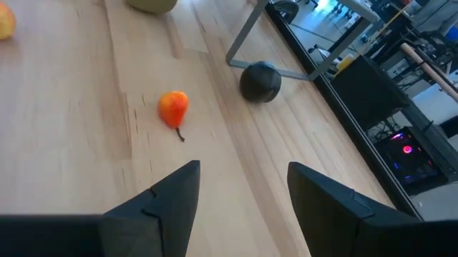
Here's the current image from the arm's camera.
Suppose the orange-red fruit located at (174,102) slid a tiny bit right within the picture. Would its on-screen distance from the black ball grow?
no

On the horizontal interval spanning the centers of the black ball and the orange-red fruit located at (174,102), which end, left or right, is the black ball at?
right

